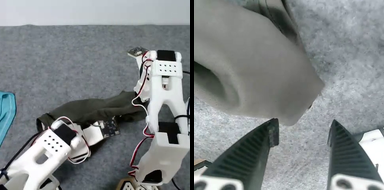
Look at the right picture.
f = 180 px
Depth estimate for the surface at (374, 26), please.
Its depth is about 15.2 cm.

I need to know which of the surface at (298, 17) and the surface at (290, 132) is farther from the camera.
The surface at (290, 132), it's more distant.

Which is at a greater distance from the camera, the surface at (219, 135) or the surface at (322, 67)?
The surface at (219, 135) is further.

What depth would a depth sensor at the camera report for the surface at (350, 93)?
The camera is 18.6 cm from the surface at (350, 93).

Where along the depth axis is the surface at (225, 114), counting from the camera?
The surface at (225, 114) sits about 21.2 cm away.

